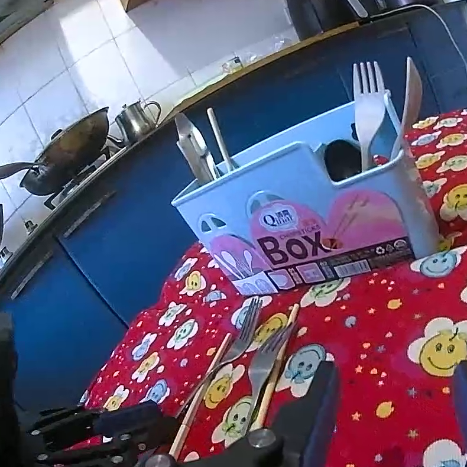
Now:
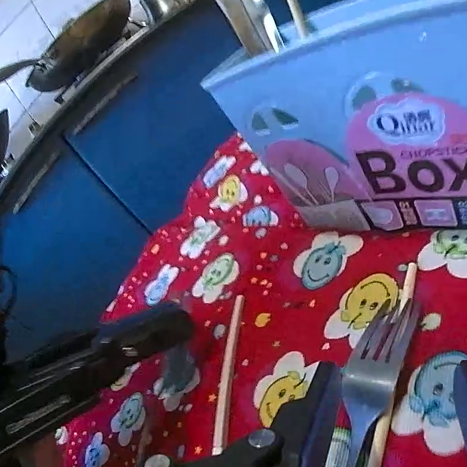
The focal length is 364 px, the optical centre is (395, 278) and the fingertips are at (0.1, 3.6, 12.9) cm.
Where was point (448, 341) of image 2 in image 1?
[309, 340]
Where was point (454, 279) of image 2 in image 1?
[317, 308]
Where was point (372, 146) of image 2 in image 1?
[264, 234]
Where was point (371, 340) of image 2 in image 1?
[269, 348]
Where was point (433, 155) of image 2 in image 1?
[296, 234]
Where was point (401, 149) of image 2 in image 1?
[279, 233]
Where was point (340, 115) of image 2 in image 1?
[246, 218]
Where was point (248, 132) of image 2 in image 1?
[200, 233]
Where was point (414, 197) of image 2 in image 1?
[294, 264]
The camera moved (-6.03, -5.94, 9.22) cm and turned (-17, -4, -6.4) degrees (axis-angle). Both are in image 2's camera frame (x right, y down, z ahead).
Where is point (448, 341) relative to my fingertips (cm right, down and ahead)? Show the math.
Same point in image 1: (309, 340)
Lens distortion: small
With the camera's turn undone = (309, 340) rotated by (17, 4, 6.4) degrees = (336, 223)
Disparity in y = 223 - 341 = -118 px
Pixels from centre = 223 - 278 = -55 px
Depth = (focal length · move down - pixels from centre · move ahead) / disparity = (364 · (-5.94) - (-55) · 9.22) / (-118) = (-2162.16 - (-507.1)) / (-118) = -1655.06 / (-118) = 14.0 cm
Right of the camera = (x - centre x) · depth / focal length = (448 - 395) · 14.0 / 364 = 2.0 cm
Down from the camera = (y - centre y) · depth / focal length = (341 - 278) · 14.0 / 364 = 2.4 cm
From the fingertips = (right, down, depth) - fingertips = (2.0, 2.4, 14.0) - (0.1, 3.6, 12.9) = (1.9, -1.2, 1.1) cm
Between the fingers? maybe
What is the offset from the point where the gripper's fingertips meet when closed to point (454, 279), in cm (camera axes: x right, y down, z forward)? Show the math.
Same point in image 1: (317, 308)
Lens distortion: small
With the camera's turn undone = (317, 308) rotated by (17, 4, 6.4) degrees = (345, 192)
Disparity in x = 345 - 454 = -109 px
Pixels from centre = 345 - 395 = -50 px
Depth = (focal length · move right - pixels from centre · move ahead) / disparity = (364 · (-6.03) - (-50) · 9.22) / (-109) = (-2194.92 - (-461)) / (-109) = -1733.92 / (-109) = 15.9 cm
Right of the camera = (x - centre x) · depth / focal length = (454 - 395) · 15.9 / 364 = 2.6 cm
Down from the camera = (y - centre y) · depth / focal length = (279 - 278) · 15.9 / 364 = 0.0 cm
From the fingertips = (right, down, depth) - fingertips = (2.6, 0.0, 15.9) - (0.1, 3.6, 12.9) = (2.5, -3.6, 3.0) cm
Between the fingers? no
